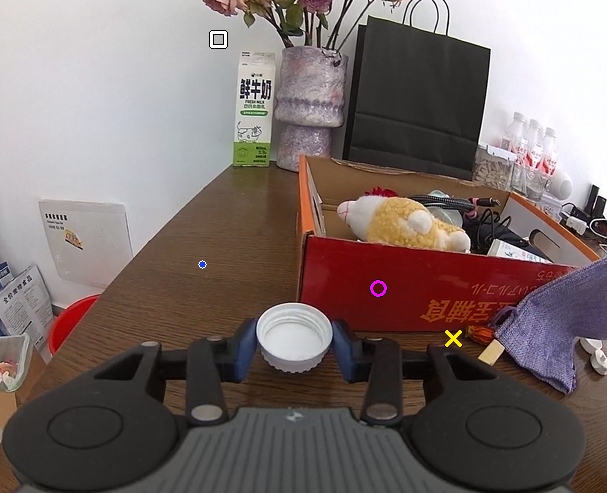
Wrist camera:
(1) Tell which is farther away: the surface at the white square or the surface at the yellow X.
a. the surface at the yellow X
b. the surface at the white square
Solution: b. the surface at the white square
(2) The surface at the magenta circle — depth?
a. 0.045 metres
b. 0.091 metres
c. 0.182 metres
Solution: c. 0.182 metres
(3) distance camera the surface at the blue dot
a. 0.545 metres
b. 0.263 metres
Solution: b. 0.263 metres
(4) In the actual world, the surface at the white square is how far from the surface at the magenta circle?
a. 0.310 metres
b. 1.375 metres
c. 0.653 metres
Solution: c. 0.653 metres
